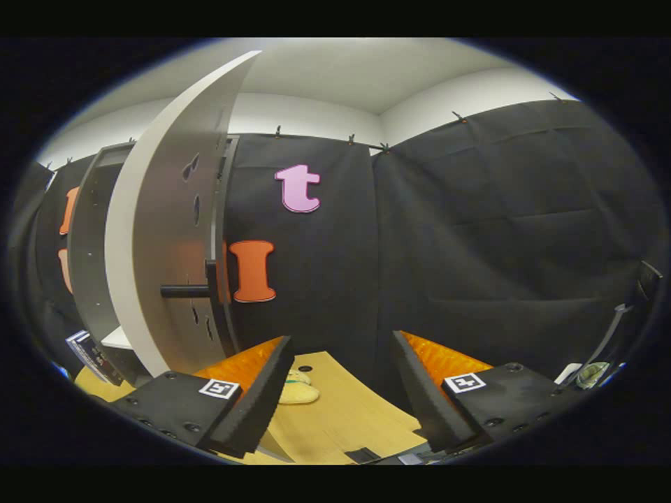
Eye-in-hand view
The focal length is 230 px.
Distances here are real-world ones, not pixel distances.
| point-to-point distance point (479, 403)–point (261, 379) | 3.9 inches |
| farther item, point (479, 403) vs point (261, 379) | point (261, 379) |
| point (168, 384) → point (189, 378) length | 0.5 inches |
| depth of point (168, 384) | 2.4 inches |
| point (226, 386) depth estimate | 2.9 inches |
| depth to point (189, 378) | 2.8 inches |
